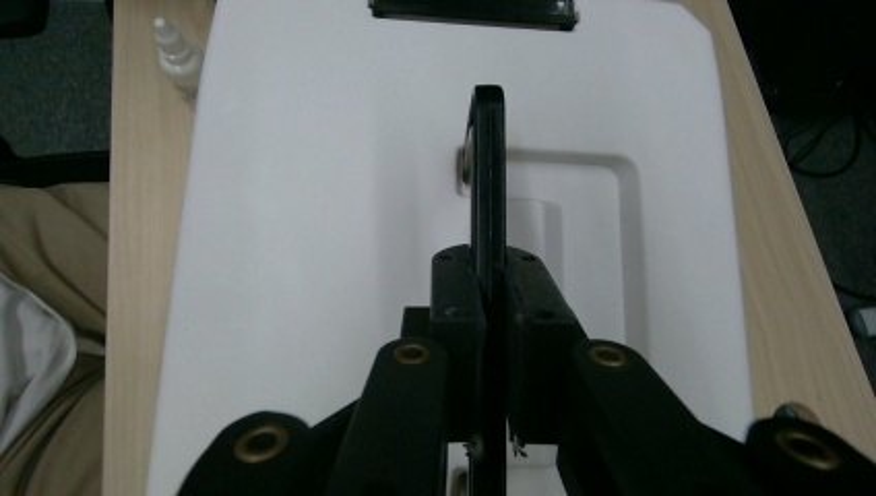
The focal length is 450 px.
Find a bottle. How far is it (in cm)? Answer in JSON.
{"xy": [180, 56], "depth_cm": 30.8}
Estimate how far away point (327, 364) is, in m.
0.11
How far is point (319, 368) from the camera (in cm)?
11.0
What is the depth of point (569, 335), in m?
0.07
